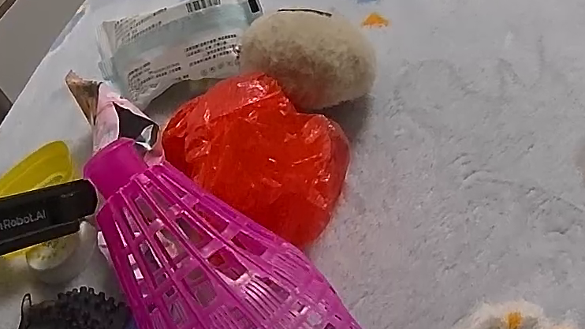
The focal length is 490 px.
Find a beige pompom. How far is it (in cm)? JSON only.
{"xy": [317, 57], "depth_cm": 19.3}
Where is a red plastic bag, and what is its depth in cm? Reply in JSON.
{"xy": [273, 160], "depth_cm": 15.4}
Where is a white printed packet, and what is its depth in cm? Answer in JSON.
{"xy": [190, 39], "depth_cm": 26.0}
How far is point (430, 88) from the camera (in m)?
0.229
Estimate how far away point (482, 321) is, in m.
0.158
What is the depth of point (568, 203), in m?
0.169
